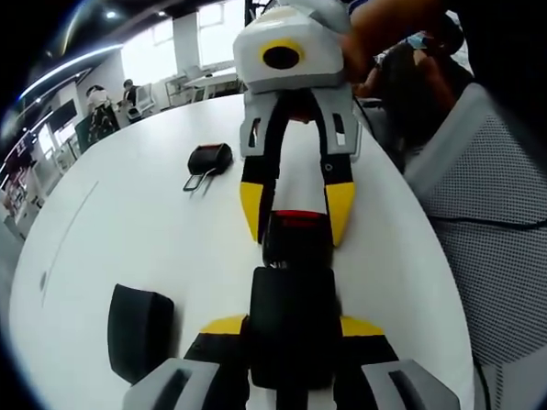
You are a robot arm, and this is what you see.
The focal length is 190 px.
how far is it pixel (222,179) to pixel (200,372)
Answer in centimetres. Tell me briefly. About 20.6 centimetres.
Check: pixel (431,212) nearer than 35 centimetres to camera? Yes
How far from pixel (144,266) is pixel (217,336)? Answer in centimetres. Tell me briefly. It comes to 12.1 centimetres.
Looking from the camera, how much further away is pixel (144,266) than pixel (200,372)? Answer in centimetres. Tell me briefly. My estimate is 10.2 centimetres.
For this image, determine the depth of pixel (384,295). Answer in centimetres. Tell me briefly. Pixel (384,295) sits about 11.6 centimetres away.
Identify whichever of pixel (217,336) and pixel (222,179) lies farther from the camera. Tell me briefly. Pixel (222,179) sits farther back.
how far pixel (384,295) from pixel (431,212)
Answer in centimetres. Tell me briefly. That's roughly 14.8 centimetres.
